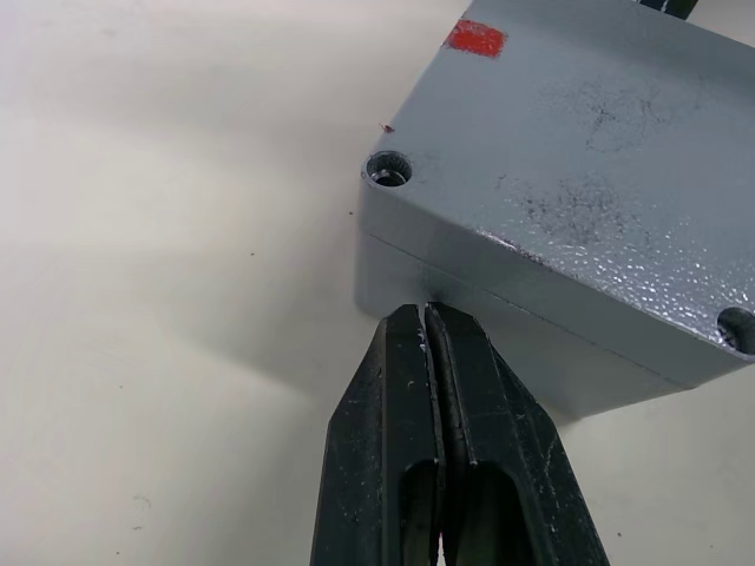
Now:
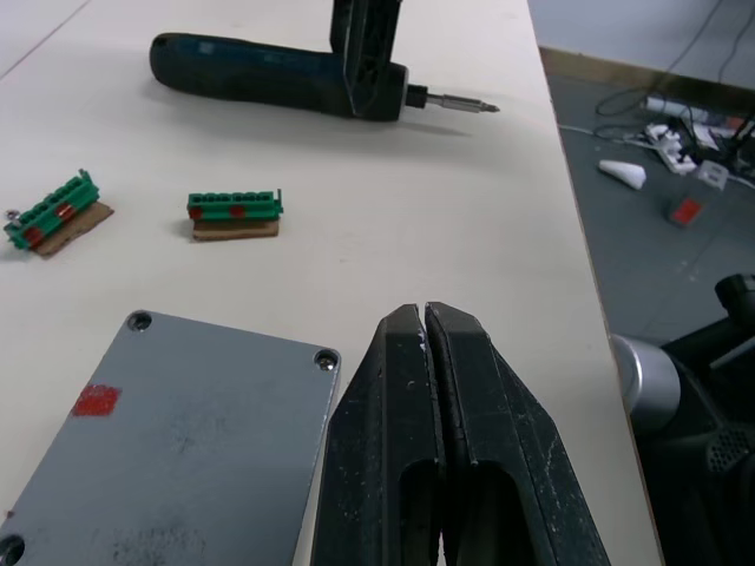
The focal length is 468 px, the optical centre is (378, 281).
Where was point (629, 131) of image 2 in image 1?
out of view
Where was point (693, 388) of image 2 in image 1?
out of view
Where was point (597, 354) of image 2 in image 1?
out of view
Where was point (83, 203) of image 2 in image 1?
out of view
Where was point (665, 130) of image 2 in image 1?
out of view
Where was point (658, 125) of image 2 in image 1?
out of view
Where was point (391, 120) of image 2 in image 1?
out of view
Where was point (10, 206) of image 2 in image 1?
out of view
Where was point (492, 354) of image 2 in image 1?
on the gripper
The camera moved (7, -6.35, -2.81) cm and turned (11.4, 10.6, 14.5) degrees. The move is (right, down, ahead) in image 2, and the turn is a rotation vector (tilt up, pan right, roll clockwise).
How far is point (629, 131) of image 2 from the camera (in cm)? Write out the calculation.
Same point in image 1: out of view, so can't triangulate
Depth by eye: about 150.1 cm
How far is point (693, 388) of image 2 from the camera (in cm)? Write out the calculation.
Same point in image 1: out of view, so can't triangulate
Depth by eye: about 32.4 cm
